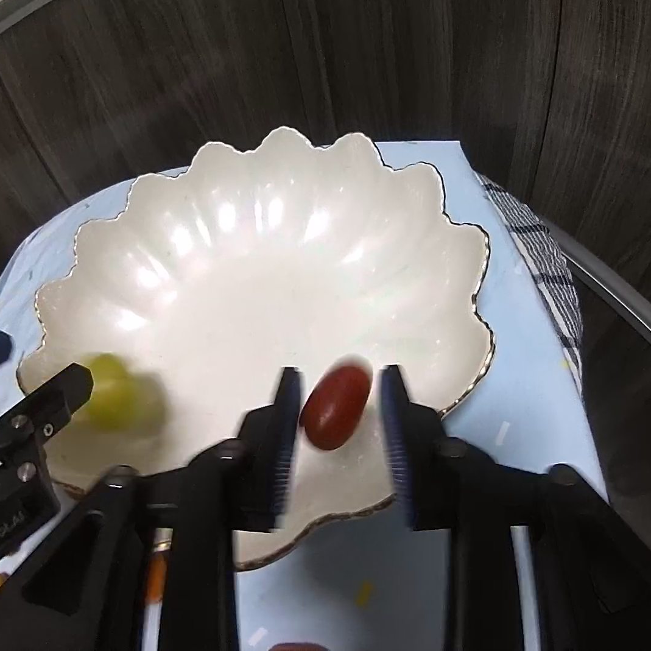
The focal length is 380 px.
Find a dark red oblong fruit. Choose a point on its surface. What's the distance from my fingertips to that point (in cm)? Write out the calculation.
Where the fingertips would meet: pixel (343, 381), depth ~ 12.9 cm
Dark red oblong fruit: pixel (332, 413), depth ~ 10.2 cm
Ahead = object depth - fingertip depth = 10.2 - 12.9 = -2.7 cm
Right of the fingertips ~ -0.3 cm
Down from the fingertips ~ 0.2 cm
Straight-line distance = sqrt(ahead**2 + right**2 + down**2) = sqrt((-2.7)**2 + (-0.3)**2 + 0.2**2) = 2.7 cm
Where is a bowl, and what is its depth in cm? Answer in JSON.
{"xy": [240, 267], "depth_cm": 27.3}
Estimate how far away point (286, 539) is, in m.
0.111
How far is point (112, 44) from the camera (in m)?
0.337
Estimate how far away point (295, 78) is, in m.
0.519
